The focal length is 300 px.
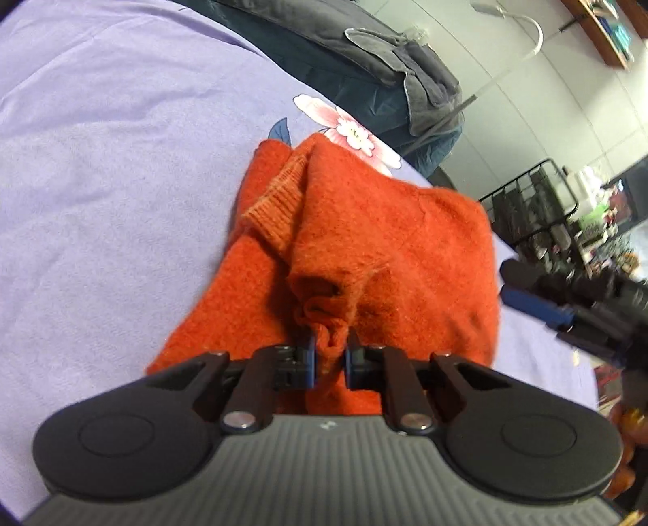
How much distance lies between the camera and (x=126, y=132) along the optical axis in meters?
0.152

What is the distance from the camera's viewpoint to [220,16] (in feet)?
1.776

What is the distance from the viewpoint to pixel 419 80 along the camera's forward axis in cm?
53.9

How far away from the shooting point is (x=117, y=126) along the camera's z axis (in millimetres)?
148

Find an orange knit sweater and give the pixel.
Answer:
[365,243]

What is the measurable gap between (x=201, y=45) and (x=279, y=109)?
4.45 inches

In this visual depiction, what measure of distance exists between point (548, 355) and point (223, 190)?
48.8 cm

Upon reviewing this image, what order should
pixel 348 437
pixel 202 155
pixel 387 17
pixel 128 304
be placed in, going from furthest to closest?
pixel 387 17
pixel 202 155
pixel 128 304
pixel 348 437

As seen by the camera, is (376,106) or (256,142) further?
(376,106)

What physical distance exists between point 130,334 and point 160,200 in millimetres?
79

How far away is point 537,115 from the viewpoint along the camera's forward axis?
3.101ft

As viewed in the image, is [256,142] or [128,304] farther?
[256,142]

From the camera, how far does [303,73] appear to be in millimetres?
602

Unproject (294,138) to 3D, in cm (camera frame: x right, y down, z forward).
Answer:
(-2.8, -10.7, 24.7)

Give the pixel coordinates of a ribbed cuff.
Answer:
[280, 202]

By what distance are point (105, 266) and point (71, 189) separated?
0.052 m

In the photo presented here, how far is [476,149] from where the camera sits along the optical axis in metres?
1.173

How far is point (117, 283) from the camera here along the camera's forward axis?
0.123 metres

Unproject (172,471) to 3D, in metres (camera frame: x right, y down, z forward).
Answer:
(-0.029, 0.040, 0.042)

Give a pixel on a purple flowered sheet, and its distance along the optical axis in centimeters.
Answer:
(101, 162), 13.5 centimeters
